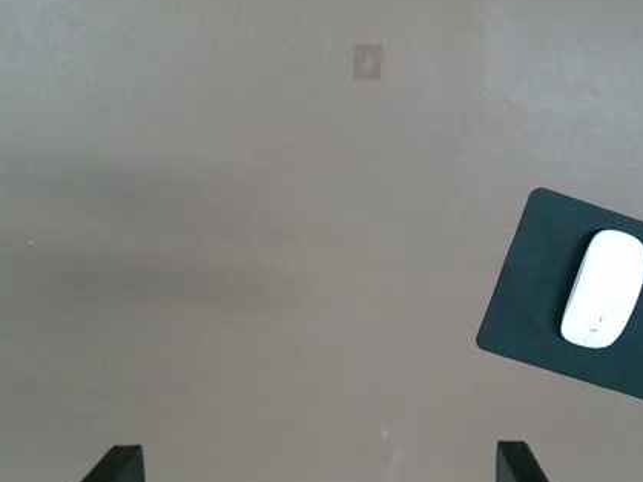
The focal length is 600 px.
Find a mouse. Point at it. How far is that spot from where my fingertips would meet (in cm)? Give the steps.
Where the fingertips would meet: at (323, 454), depth ≈ 16.4 cm
Mouse: at (603, 298), depth ≈ 53.2 cm
Ahead = object depth − fingertip depth = 53.2 − 16.4 = 36.8 cm
Right of the fingertips ≈ 22.8 cm
Down from the fingertips ≈ 0.0 cm
Distance = √(ahead² + right² + down²) = √(36.8² + 22.8² + 0.0²) = 43.3 cm
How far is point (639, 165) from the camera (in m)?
0.538
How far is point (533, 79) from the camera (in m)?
0.524
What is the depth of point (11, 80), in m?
0.518
